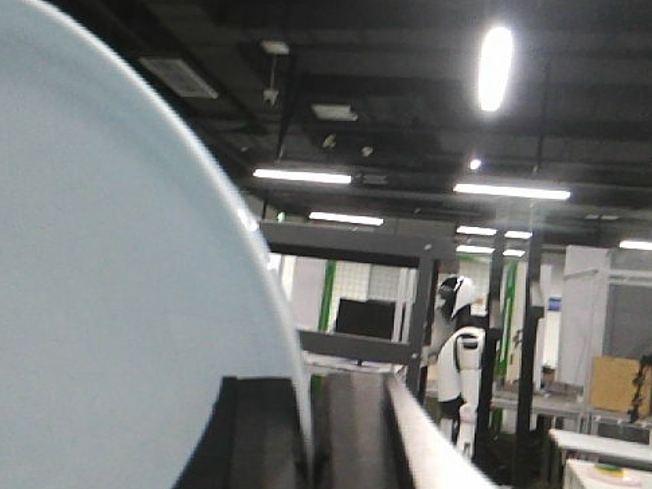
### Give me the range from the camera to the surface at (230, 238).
12.4 centimetres

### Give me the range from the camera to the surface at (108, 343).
13.8 centimetres

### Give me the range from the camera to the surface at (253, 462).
8.7 centimetres

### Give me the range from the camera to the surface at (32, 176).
13.9 centimetres

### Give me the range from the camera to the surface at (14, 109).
13.8 centimetres

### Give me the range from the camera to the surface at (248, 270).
12.4 centimetres

